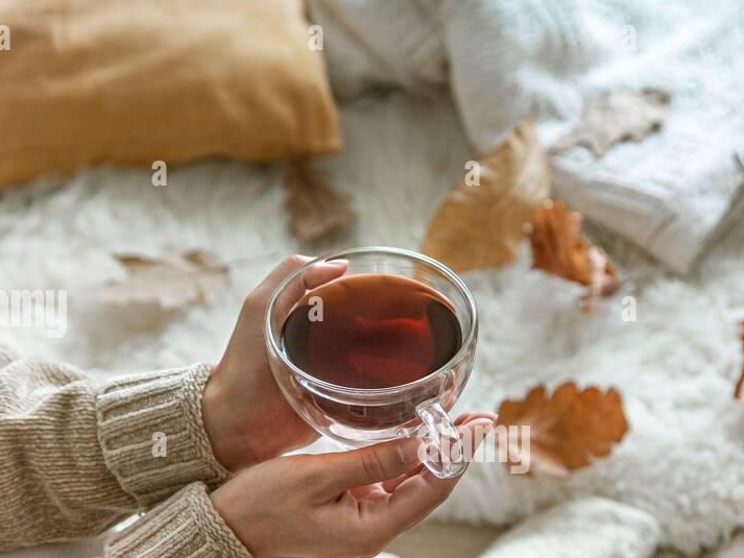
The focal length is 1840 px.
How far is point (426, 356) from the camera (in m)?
0.906
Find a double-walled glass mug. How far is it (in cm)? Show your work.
Pixel: (378, 352)
Edges: (293, 272), (468, 457)
Apparent size = √((468 − 293)² + (457 − 272)²) = 255 px
Physical size ≈ 12.5 cm
Distance = focal length × physical size / apparent size = 1840 × 12.5 / 255 = 90.2 cm
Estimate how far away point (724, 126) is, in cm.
137.2
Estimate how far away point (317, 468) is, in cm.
92.4
